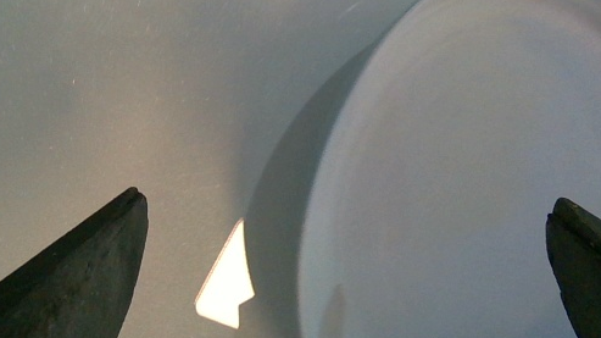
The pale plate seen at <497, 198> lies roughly 0.108 m from the fingertips.
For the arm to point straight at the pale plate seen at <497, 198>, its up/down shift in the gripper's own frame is 0.054 m down.
